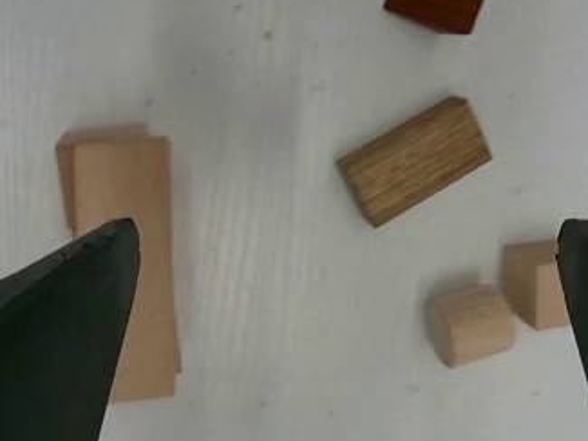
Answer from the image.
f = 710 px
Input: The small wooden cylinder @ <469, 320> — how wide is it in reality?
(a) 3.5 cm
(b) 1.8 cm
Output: a
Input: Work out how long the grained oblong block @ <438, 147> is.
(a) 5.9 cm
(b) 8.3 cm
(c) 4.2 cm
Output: a
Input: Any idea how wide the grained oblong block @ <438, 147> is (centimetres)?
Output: 3.2 cm.
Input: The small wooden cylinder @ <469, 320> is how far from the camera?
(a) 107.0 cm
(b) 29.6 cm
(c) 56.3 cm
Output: b
